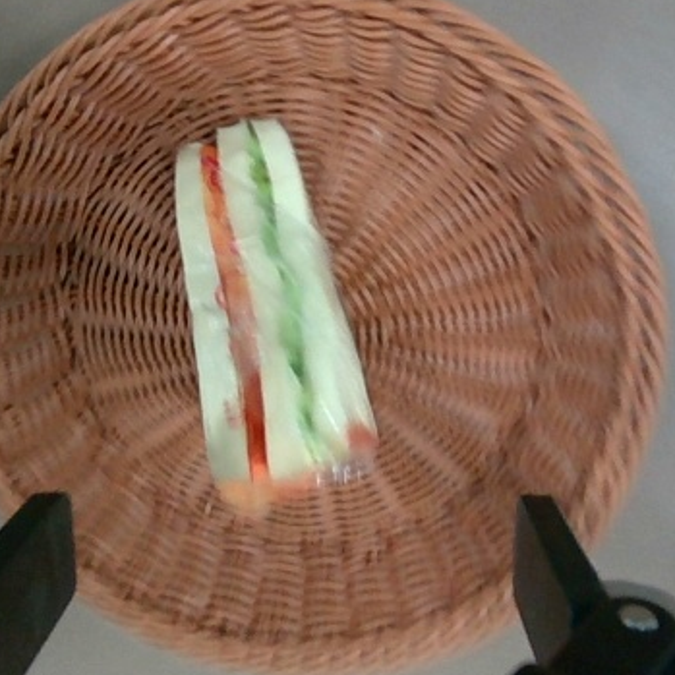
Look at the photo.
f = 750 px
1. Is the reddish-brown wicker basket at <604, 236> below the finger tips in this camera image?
No.
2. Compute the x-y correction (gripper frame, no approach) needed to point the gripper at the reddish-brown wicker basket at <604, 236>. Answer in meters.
It's 0.105 meters right and 0.043 meters up in the gripper's frame.
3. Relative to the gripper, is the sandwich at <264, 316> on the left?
Yes
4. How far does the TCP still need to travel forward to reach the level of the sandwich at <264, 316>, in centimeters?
That'd be 9.8 centimeters.
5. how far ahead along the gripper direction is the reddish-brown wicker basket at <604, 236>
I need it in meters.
0.121 meters forward.
